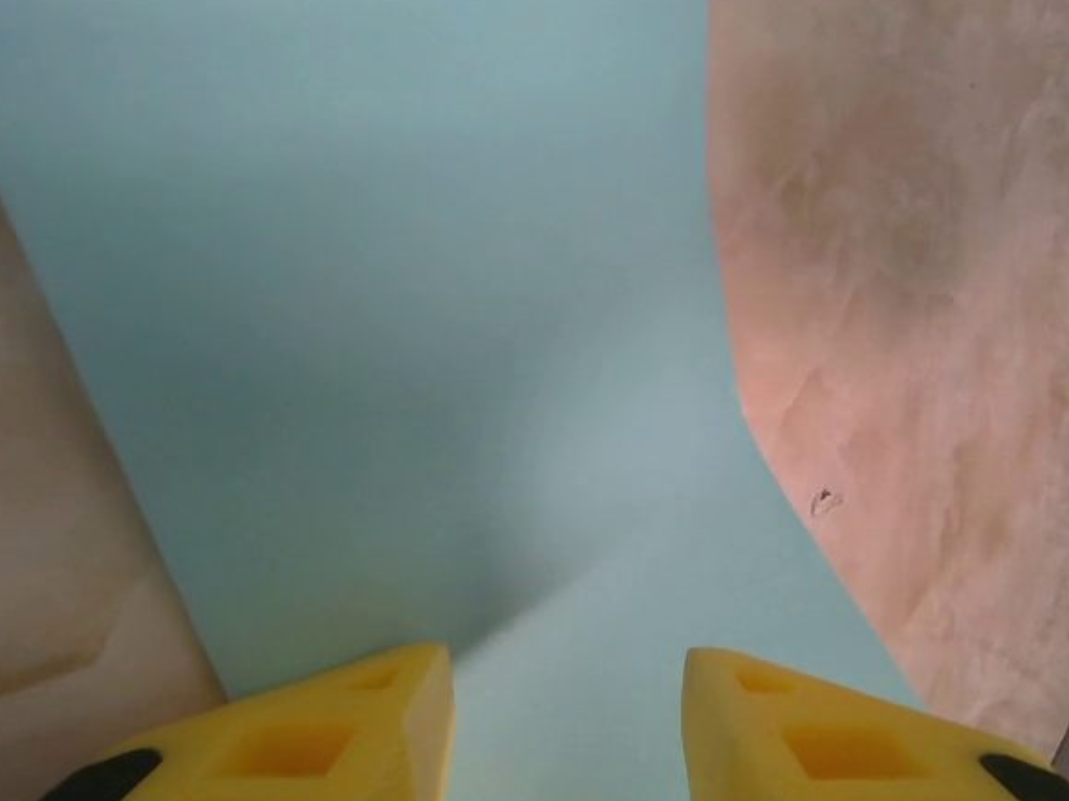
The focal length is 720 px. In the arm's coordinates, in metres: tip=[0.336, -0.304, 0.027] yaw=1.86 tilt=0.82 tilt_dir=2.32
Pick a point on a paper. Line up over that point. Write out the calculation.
Paper: pixel (367, 238)
Where the gripper would land: (504, 648)
Offset right in the picture ≈ -0.019 m
Offset up in the picture ≈ 0.056 m
Picture right, in the arm's axes = (cos(yaw), sin(yaw)) = (cos(1.86), sin(1.86)) = (-0.285, 0.958)
Picture up, in the arm's axes = (-sin(yaw), cos(yaw)) = (-0.958, -0.285)
Move = offset right · picture right + offset up · picture up = -0.019 · (-0.285, 0.958) + 0.056 · (-0.958, -0.285) = (-0.048, -0.034) m
Goal = tip + move = (0.336, -0.304) + (-0.048, -0.034) = (0.288, -0.338) m
Length of the move = √((-0.048)² + (-0.034)²) = 0.059 m
Lined up to begin with (within 0.02 m)? 0.059 ≥ 0.02, so no
